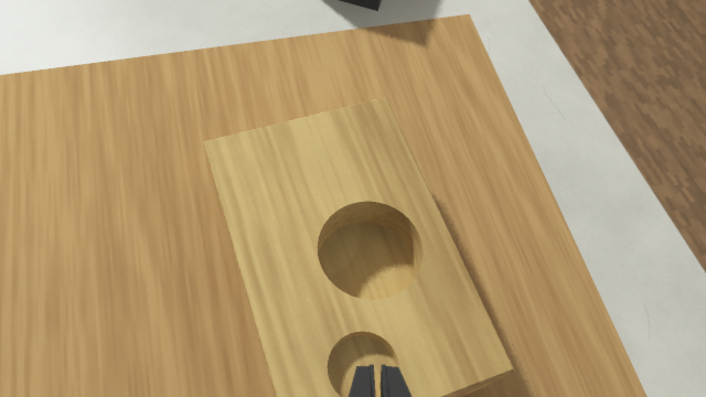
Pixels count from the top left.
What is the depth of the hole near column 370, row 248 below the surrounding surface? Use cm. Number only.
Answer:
2.0
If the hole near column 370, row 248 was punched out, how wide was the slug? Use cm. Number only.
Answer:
4.1
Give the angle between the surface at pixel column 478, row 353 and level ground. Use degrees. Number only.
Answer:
0
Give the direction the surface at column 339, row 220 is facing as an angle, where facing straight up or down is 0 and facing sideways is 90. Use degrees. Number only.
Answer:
90
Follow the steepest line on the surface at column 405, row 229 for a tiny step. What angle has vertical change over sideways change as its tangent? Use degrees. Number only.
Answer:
90
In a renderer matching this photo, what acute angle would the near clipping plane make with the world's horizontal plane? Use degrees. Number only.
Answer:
28
